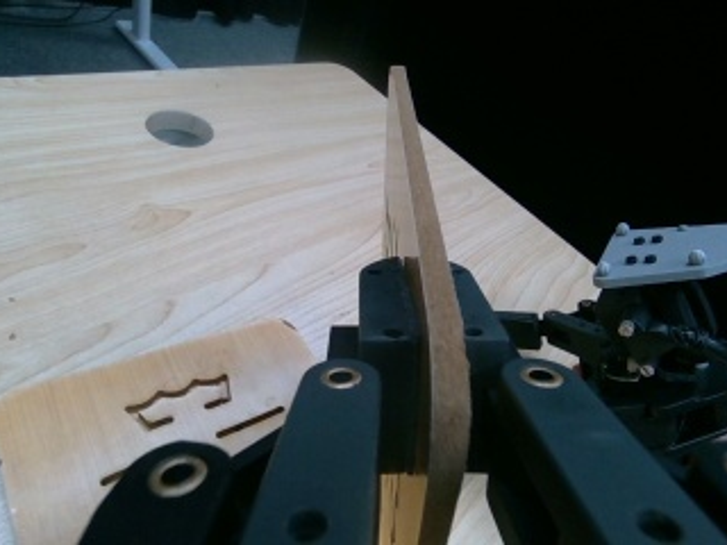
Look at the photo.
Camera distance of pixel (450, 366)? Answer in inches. about 2.8in
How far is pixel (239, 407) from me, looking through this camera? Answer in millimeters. about 228mm
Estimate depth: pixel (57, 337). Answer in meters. about 0.229m
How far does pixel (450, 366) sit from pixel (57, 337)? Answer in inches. about 8.8in
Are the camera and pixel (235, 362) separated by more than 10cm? yes
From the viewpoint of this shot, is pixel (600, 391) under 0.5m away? yes
